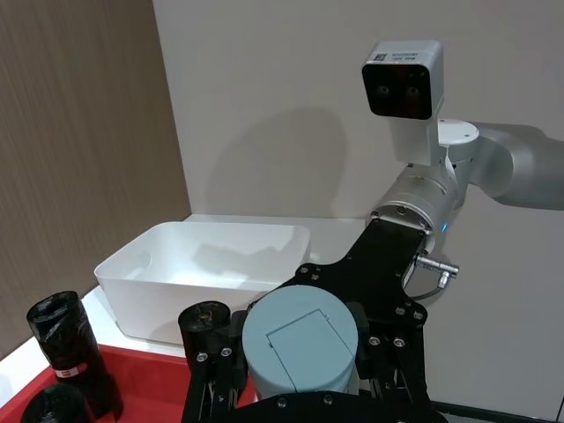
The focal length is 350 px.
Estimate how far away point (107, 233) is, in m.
0.705
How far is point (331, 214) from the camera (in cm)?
89.8
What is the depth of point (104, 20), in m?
0.672
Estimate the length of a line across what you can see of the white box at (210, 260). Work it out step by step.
Physical span ≈ 29.1 cm
Edges: (115, 313), (278, 224)
Span in the image = √((278 - 115)² + (313 - 224)²) = 186 px
